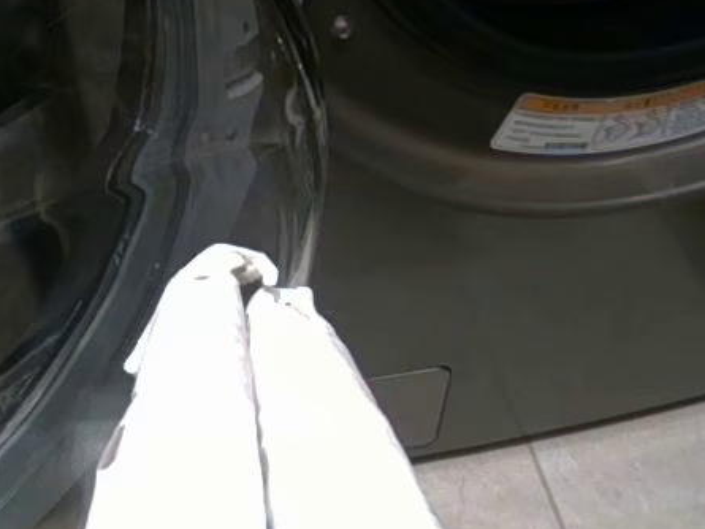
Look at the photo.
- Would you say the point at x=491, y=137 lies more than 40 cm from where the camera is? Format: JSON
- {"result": true}
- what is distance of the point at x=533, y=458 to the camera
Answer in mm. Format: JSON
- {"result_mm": 927}
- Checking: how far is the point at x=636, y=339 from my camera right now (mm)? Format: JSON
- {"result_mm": 849}
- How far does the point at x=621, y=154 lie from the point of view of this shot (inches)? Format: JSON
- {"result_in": 28.0}
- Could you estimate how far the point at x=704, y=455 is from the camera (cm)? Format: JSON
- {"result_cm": 93.8}
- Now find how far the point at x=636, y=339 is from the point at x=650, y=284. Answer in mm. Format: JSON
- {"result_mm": 67}
